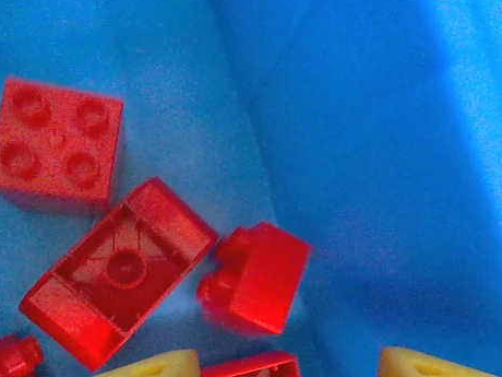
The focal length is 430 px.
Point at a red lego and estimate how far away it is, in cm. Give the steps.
Pixel: (91, 303)
Edges: (56, 339), (183, 203)
Span in the image = √((183 − 56)² + (339 − 203)²) = 186 px
True span ≈ 5.5 cm
Depth = focal length × true span / span in the image = 430 × 5.5 / 186 = 12.7 cm
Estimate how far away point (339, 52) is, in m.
0.107
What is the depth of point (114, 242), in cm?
13.3
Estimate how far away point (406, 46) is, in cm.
8.5
